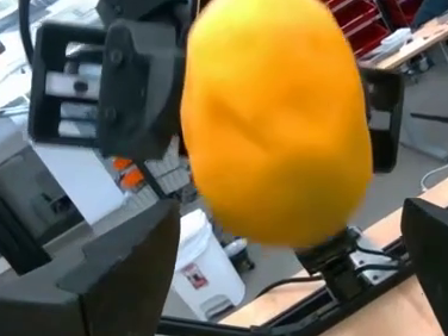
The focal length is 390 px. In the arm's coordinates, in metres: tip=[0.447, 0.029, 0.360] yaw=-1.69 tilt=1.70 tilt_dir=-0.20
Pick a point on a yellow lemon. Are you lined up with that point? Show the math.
Yellow lemon: at (273, 109)
Spot straight below the gripper: (290, 213)
Gap right in the image ≈ 0.011 m, after correcting for the viewing angle (in raw pixels, the point is left of the landing spot)
Gap up in the image ≈ -0.002 m
Image right, in the arm's axes = (cos(yaw), sin(yaw)) = (cos(-1.69), sin(-1.69)) = (-0.119, -0.993)
Image up, in the arm's axes = (-sin(yaw), cos(yaw)) = (0.993, -0.119)
Move = gap right × image right + gap up × image up = 0.011 × (-0.119, -0.993) + (-0.002) × (0.993, -0.119) = (-0.003, -0.011) m
New position = tip + move = (0.447, 0.029) + (-0.003, -0.011) = (0.444, 0.018) m
Length of the move = √((-0.003)² + (-0.011)²) = 0.011 m
Lined up (within 0.02 m)? 0.011 < 0.02, so yes
